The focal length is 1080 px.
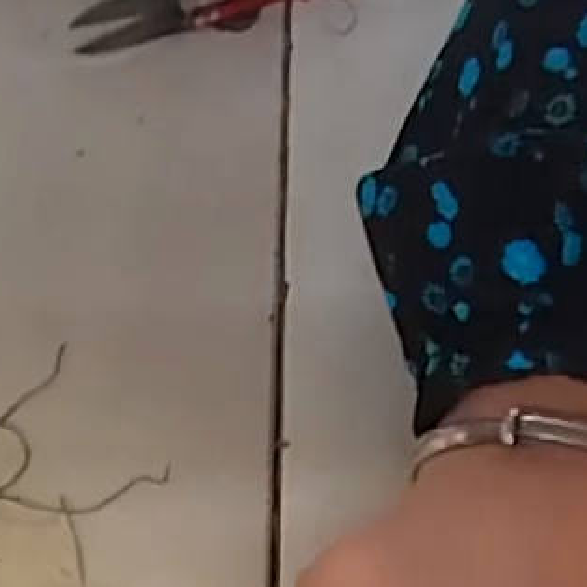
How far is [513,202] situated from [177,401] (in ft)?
0.352

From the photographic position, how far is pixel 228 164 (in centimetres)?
33.8

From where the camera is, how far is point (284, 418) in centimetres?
29.5

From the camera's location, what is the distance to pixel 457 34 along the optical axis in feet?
1.068

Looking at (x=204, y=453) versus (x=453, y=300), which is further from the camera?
(x=204, y=453)

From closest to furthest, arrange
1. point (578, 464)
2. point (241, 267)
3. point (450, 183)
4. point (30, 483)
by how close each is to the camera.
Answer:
1. point (578, 464)
2. point (450, 183)
3. point (30, 483)
4. point (241, 267)

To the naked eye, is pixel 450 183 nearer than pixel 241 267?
Yes

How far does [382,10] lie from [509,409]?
197 mm

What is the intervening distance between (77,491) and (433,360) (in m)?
0.102

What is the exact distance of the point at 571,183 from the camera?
0.239m

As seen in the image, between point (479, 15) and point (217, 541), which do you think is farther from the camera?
point (479, 15)

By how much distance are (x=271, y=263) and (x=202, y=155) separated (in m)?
0.046

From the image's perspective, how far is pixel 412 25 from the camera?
39.3 centimetres

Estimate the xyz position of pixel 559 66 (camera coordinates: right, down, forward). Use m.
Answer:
(0.065, -0.055, 0.274)

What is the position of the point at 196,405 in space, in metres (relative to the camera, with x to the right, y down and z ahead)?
(-0.027, 0.031, 0.296)

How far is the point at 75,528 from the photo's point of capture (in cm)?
27.9

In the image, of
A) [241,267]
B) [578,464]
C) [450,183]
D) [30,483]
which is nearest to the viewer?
[578,464]

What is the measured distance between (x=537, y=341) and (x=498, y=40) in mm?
95

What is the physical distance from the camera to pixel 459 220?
0.256m

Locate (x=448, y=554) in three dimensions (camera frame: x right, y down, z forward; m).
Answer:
(0.028, 0.048, 0.199)

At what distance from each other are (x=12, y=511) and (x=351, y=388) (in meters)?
0.097

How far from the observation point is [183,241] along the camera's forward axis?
0.320 meters

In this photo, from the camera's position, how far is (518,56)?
285 millimetres
